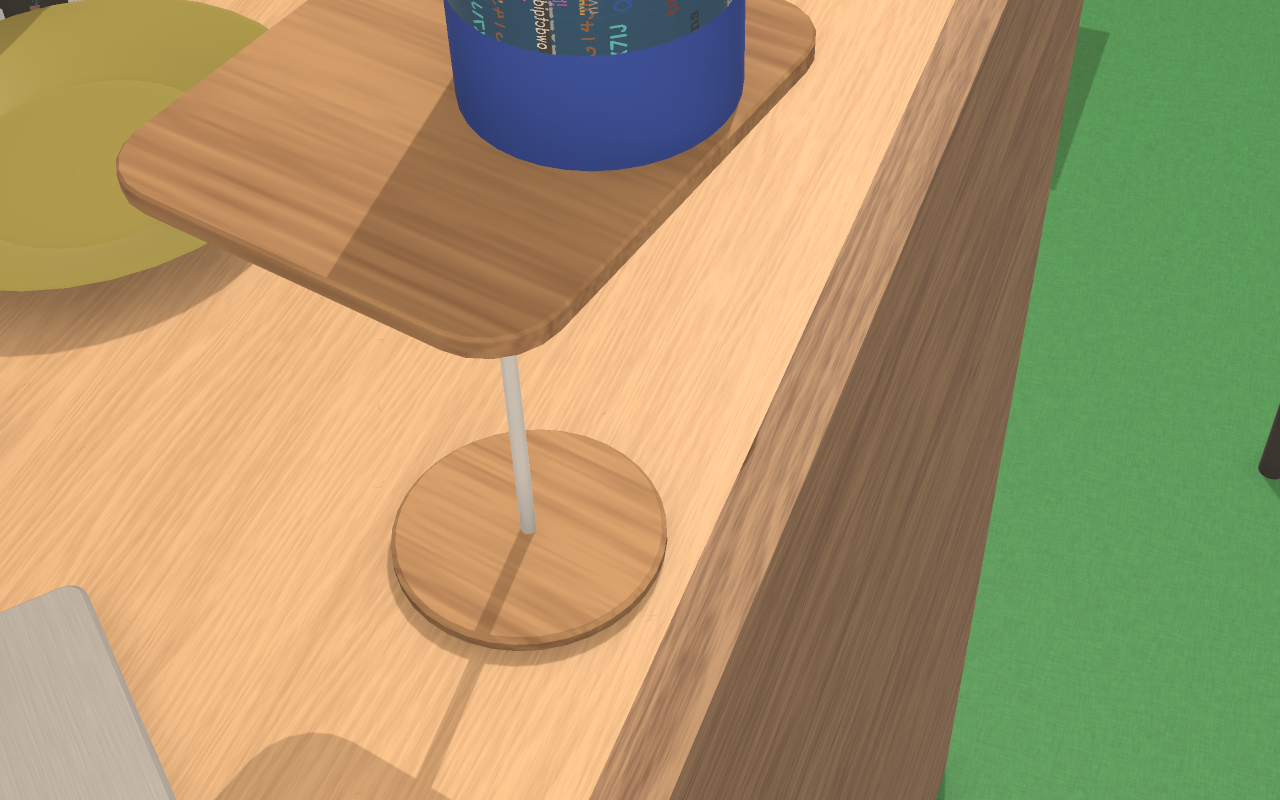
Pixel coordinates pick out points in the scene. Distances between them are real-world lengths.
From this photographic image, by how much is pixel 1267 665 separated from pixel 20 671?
1.369m

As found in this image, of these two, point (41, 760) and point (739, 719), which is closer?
point (739, 719)

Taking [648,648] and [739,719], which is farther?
[648,648]

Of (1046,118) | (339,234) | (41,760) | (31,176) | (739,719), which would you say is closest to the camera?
(339,234)

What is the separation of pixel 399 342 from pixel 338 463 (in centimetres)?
7.3

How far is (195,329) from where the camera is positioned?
782 mm

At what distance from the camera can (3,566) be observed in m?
0.693

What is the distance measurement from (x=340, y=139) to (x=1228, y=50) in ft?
6.958

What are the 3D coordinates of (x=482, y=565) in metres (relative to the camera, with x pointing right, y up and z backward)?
(-0.060, -0.063, -0.676)

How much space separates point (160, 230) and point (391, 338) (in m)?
0.132

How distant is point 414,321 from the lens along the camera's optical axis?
1.535 ft

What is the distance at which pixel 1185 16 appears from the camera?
8.076 feet

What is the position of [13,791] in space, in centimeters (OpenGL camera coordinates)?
(-21.6, -13.5, -60.9)

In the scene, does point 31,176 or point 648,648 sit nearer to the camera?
point 648,648

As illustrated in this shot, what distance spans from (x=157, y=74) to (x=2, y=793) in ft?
1.392

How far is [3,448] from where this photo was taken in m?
0.736

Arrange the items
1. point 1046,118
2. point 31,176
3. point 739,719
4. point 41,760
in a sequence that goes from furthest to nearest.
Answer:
point 1046,118 → point 31,176 → point 41,760 → point 739,719

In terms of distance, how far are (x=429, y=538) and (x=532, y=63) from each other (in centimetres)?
25.5

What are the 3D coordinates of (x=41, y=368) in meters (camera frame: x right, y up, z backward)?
(-0.261, 0.014, -0.768)

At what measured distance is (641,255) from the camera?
807mm

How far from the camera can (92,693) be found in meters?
0.636

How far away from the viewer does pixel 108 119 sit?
0.883 meters

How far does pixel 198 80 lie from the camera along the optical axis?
2.946 ft
